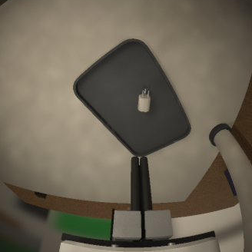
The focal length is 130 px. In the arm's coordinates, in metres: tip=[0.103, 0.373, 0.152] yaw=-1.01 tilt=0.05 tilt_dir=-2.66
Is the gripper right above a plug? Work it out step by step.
Plug: at (143, 101)
Where the gripper would land: (135, 89)
Offset right in the image: about 0.020 m
Offset up in the image: about -0.019 m
Image right, in the arm's axes = (cos(yaw), sin(yaw)) = (cos(-1.01), sin(-1.01)) = (0.532, -0.847)
Image up, in the arm's axes = (-sin(yaw), cos(yaw)) = (0.847, 0.532)
Move = offset right * image right + offset up * image up = 0.020 * (0.532, -0.847) + (-0.019) * (0.847, 0.532) = (-0.005, -0.027) m
Goal = tip + move = (0.103, 0.373) + (-0.005, -0.027) = (0.098, 0.346) m
Length of the move = sqrt((-0.005)^2 + (-0.027)^2) = 0.027 m
Lined up (within 0.02 m)? 0.027 >= 0.02, so no
